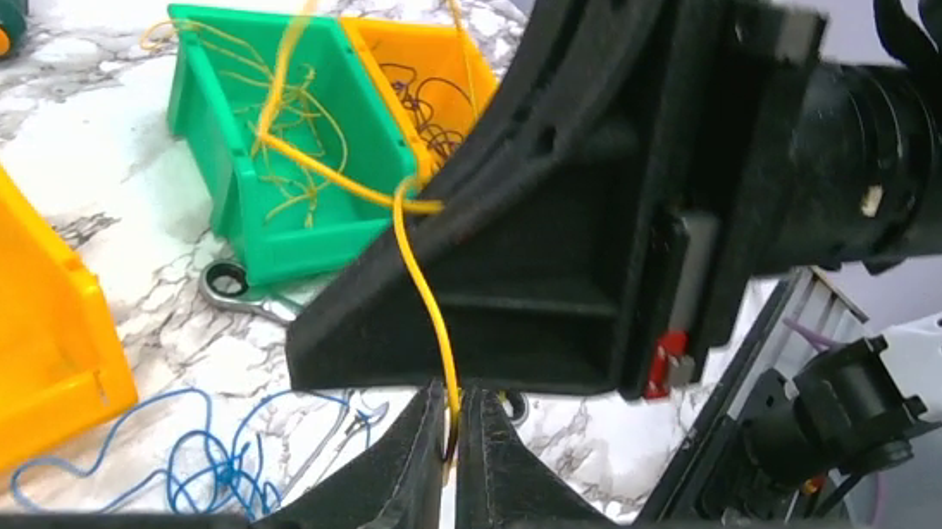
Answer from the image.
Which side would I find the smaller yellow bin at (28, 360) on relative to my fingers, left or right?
left
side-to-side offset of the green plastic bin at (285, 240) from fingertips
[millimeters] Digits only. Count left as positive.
117
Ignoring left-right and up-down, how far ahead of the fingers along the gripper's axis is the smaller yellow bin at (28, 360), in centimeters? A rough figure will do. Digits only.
13
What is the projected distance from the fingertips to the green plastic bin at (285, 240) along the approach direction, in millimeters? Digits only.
222
